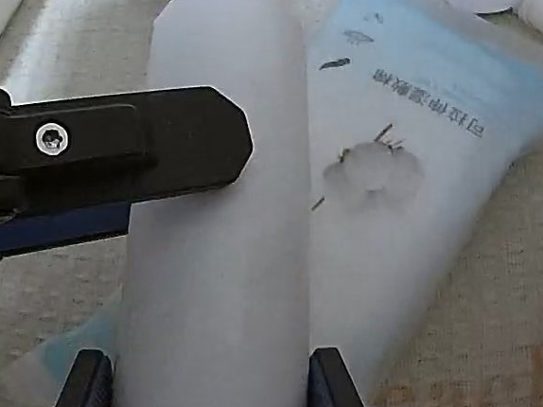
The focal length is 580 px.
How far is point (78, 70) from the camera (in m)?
0.235
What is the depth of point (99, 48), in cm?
23.8
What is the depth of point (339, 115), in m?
0.159
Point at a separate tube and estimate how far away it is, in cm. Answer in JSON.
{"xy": [214, 282], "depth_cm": 10.4}
